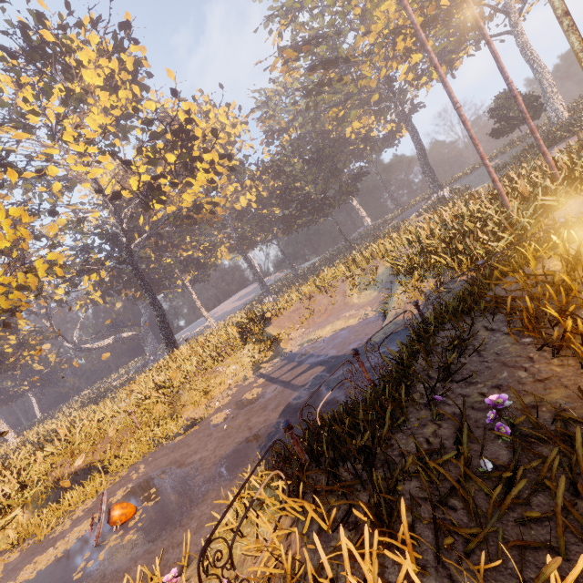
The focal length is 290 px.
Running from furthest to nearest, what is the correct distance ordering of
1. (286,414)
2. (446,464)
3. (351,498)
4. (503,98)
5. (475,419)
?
(503,98) → (286,414) → (475,419) → (351,498) → (446,464)

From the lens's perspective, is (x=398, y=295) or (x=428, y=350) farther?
(x=398, y=295)

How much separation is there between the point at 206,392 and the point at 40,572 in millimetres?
7961

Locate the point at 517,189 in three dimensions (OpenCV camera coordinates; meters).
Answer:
(8.23, -3.72, 10.59)

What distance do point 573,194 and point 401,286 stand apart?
545cm

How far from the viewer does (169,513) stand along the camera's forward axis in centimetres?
606

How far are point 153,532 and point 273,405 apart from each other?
13.2ft

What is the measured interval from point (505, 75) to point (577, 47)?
28.3 ft

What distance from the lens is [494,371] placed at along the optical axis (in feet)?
12.3

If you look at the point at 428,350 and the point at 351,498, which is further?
the point at 428,350

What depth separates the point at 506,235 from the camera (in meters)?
8.62

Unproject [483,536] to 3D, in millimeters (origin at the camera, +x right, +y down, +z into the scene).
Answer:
(1170, 1493, 1779)

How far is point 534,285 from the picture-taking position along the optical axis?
180 inches

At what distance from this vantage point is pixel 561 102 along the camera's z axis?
27.6 metres

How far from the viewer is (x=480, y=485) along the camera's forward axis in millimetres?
2227

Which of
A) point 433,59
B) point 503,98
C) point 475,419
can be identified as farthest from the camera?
point 503,98

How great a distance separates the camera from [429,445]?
9.98ft

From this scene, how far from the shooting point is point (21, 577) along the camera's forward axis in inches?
262

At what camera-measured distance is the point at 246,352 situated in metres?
15.6

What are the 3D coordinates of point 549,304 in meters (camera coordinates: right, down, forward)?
(3.65, 0.19, 4.12)

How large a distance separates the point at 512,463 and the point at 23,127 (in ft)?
104

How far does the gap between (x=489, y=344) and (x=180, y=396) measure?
13814 mm

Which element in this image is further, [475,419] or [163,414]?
[163,414]
